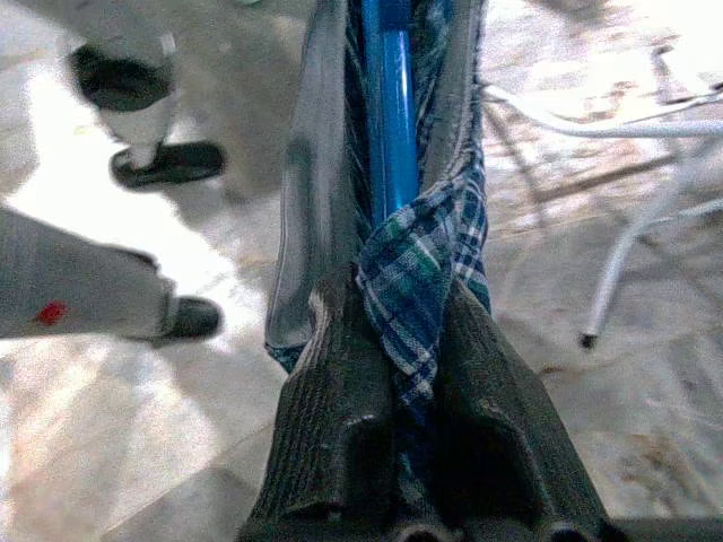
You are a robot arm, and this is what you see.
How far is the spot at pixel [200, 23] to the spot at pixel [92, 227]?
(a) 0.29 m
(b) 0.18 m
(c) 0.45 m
(c) 0.45 m
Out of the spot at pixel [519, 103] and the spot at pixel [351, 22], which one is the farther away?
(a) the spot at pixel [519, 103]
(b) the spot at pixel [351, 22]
(a) the spot at pixel [519, 103]
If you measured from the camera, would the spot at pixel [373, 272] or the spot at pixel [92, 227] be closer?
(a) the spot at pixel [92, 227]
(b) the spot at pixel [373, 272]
(b) the spot at pixel [373, 272]
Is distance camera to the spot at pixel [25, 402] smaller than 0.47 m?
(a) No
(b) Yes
(a) No
